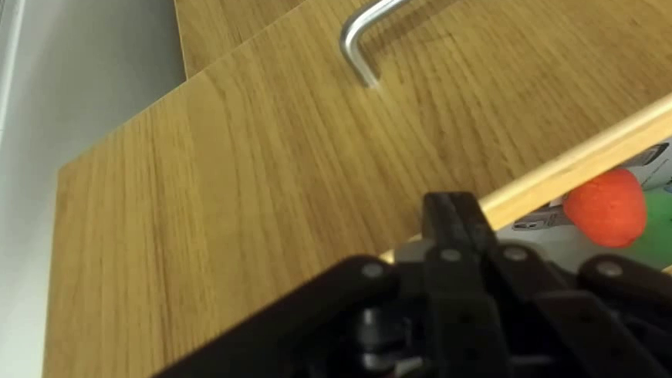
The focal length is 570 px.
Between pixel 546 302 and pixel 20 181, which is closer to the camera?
pixel 546 302

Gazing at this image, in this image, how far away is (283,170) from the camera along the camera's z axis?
224 mm

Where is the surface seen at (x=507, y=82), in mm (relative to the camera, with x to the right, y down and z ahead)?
(58, -36, 189)

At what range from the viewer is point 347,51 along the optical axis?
205mm

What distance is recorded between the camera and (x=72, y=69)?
49.4cm

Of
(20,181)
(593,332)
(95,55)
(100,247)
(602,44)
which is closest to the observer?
(593,332)

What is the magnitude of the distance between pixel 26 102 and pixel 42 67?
5.5 cm

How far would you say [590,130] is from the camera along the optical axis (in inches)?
6.59

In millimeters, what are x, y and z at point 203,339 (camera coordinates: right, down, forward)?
(-48, 54, 207)

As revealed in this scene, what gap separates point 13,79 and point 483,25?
35.7cm

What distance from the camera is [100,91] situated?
0.509 metres

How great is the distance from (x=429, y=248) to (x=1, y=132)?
33.8 cm

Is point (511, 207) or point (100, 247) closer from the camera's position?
point (511, 207)

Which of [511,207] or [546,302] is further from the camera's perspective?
[511,207]

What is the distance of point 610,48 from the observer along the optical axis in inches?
6.90

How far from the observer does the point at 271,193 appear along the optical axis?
0.222 meters

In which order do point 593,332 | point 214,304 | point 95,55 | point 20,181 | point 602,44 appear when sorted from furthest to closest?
point 95,55, point 20,181, point 214,304, point 602,44, point 593,332

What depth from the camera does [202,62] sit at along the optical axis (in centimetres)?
53.4

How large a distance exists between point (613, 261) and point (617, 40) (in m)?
0.088

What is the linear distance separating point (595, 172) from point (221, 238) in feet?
0.454

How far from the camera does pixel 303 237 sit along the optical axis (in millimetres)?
205

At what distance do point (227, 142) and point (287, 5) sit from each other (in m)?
0.308

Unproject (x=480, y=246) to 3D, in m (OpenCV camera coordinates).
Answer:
(0.034, 0.014, 0.136)
